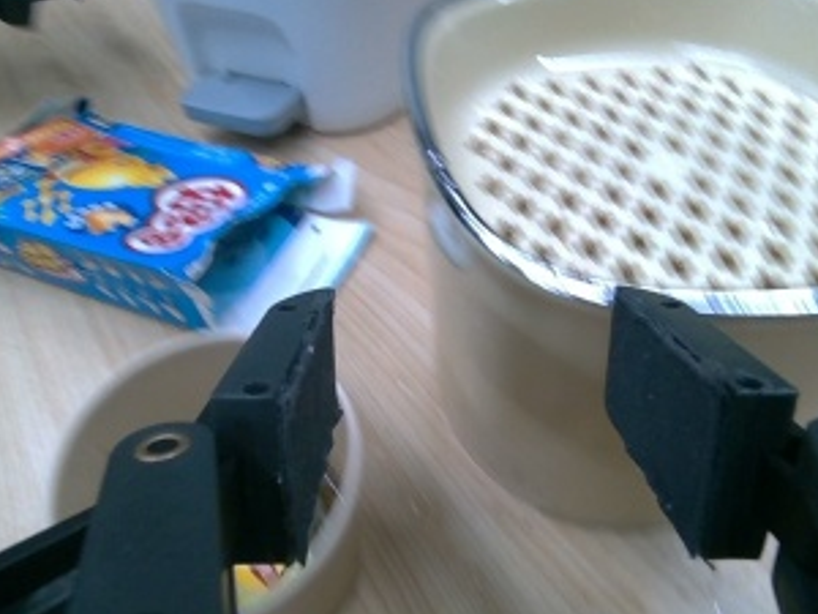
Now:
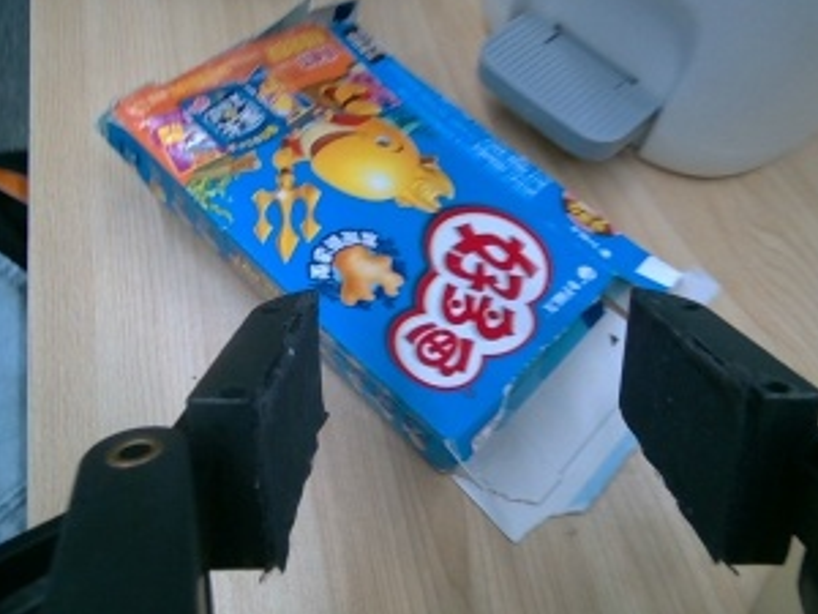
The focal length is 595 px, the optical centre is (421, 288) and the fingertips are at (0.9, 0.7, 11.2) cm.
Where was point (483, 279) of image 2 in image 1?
[196, 206]
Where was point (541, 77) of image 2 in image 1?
[224, 100]
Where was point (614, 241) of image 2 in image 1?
[293, 169]
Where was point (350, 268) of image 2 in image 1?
[96, 220]
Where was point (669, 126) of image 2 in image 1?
[314, 101]
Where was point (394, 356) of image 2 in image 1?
[128, 247]
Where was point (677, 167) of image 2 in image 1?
[339, 127]
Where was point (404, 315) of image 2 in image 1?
[137, 230]
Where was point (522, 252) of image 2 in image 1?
[224, 190]
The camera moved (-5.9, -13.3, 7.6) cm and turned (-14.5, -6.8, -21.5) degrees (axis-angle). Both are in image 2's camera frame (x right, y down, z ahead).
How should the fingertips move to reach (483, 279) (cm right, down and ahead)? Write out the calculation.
In image 1: (196, 206)
Lens distortion: small
Corrected for the turn = (196, 206) rotated by (14.5, 6.8, 21.5) degrees = (333, -18)
Disparity in y = -18 - 279 = -297 px
Pixels from centre = -18 - 288 = -306 px
Depth = (focal length × move down - pixels from centre × move ahead) / disparity = (595 × (-13.3) - (-306) × 7.6) / (-297) = (-7913.5 - (-2325.6)) / (-297) = -5587.9 / (-297) = 18.8 cm
Right of the camera = (x - centre x) × depth / focal length = (483 - 421) × 18.8 / 595 = 2.0 cm
Down from the camera = (y - centre y) × depth / focal length = (279 - 288) × 18.8 / 595 = -0.3 cm
Offset = (right, down, depth) - fingertips = (2.0, -0.3, 18.8) - (0.9, 0.7, 11.2) = (1.1, -1.0, 7.6) cm
Would the fingertips close on that exact spot? no
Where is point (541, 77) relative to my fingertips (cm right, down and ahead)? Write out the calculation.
In image 1: (224, 100)
Lens distortion: small
Corrected for the turn = (224, 100) rotated by (14.5, 6.8, 21.5) degrees = (398, -129)
Disparity in y = -129 - 77 = -206 px
Pixels from centre = -129 - 288 = -417 px
Depth = (focal length × move down - pixels from centre × move ahead) / disparity = (595 × (-13.3) - (-417) × 7.6) / (-206) = (-7913.5 - (-3169.2)) / (-206) = -4744.3 / (-206) = 23.0 cm
Right of the camera = (x - centre x) × depth / focal length = (541 - 421) × 23.0 / 595 = 4.6 cm
Down from the camera = (y - centre y) × depth / focal length = (77 - 288) × 23.0 / 595 = -8.2 cm
Offset = (right, down, depth) - fingertips = (4.6, -8.2, 23.0) - (0.9, 0.7, 11.2) = (3.7, -8.9, 11.8) cm
Would the fingertips close on that exact spot? no
